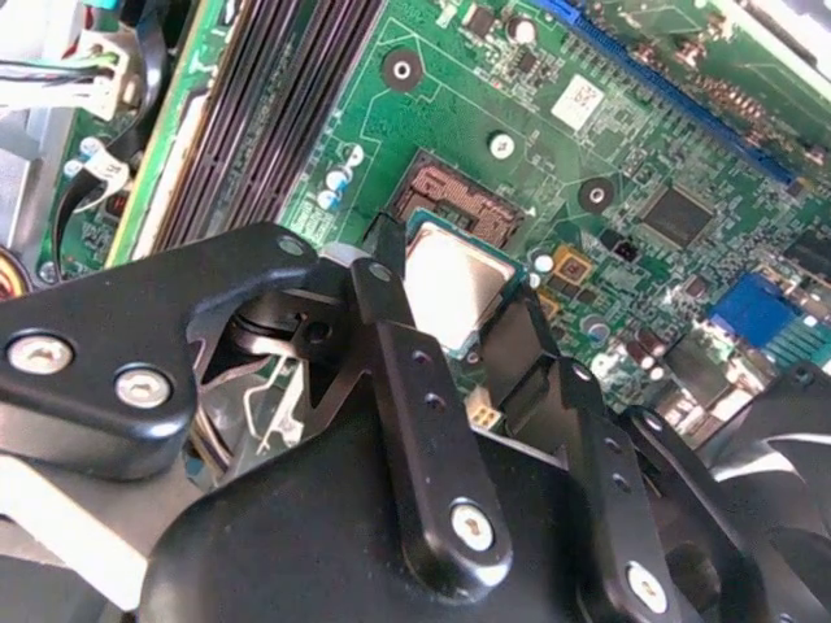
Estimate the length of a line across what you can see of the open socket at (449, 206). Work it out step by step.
Real span ≈ 4.2 cm
Edges: (403, 178), (507, 242)
Apparent span = sqrt((507 - 403)^2 + (242 - 178)^2) = 122 px
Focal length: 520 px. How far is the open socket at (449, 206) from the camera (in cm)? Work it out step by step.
Depth = focal length * real span / apparent span = 520 * 4.2 / 122 = 17.9 cm
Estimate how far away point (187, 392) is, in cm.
6.6
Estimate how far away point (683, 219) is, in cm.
17.5
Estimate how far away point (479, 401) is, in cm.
20.3
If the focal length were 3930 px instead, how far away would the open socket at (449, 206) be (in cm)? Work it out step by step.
Depth = focal length * real span / apparent span = 3930 * 4.2 / 122 = 135.3 cm
